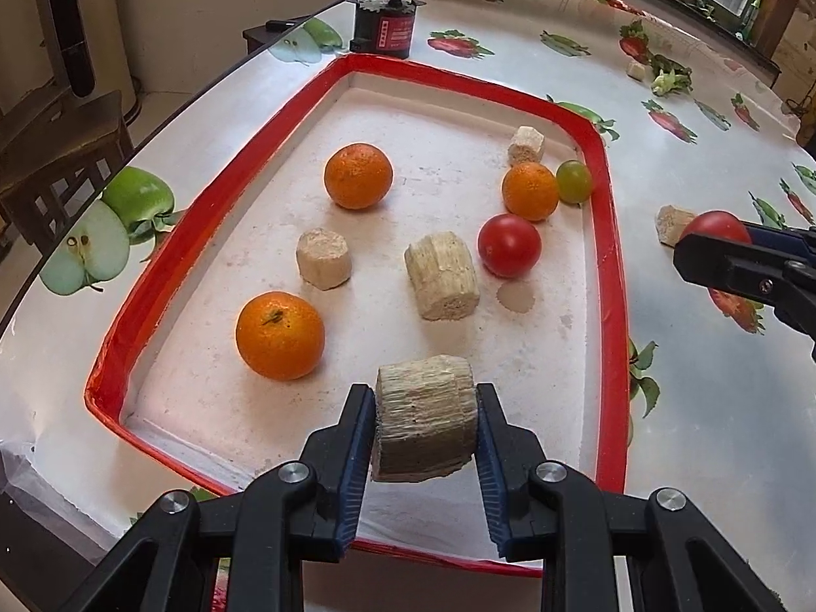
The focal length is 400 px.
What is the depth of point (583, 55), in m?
0.459
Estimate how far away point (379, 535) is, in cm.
12.8
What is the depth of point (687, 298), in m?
0.224
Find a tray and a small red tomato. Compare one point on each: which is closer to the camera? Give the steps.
Tray: pixel (169, 383), depth ~ 14.4 cm
Small red tomato: pixel (507, 242), depth ~ 18.7 cm
Compare the depths: 14.4 < 18.7
Closer to the camera: tray
